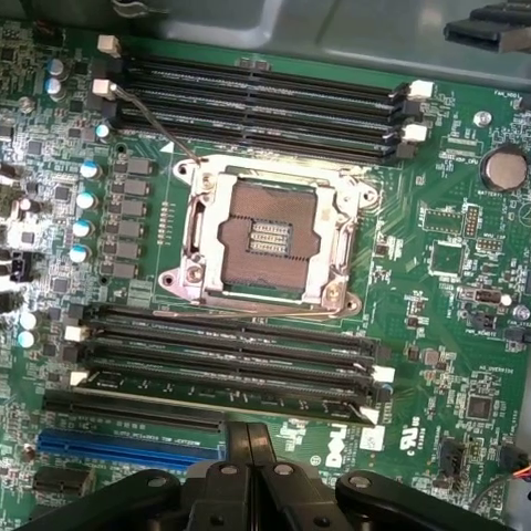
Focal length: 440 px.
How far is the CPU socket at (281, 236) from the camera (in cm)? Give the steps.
True size ~ 8.3 cm
Edge pixels: (186, 223), (350, 246)
Size in pixels = sqrt((350 - 186)**2 + (246 - 223)**2) = 166 px
Depth = focal length * true size / size in pixels = 440 * 8.3 / 166 = 22.0 cm
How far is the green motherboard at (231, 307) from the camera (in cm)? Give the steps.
True size ~ 25.7 cm
Edge pixels: (30, 281), (525, 346)
Size in pixels = sqrt((525 - 30)**2 + (346 - 281)**2) = 499 px
Depth = focal length * true size / size in pixels = 440 * 25.7 / 499 = 22.7 cm
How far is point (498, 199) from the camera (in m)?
0.221
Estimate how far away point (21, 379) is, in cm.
22.4
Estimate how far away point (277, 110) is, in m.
0.219
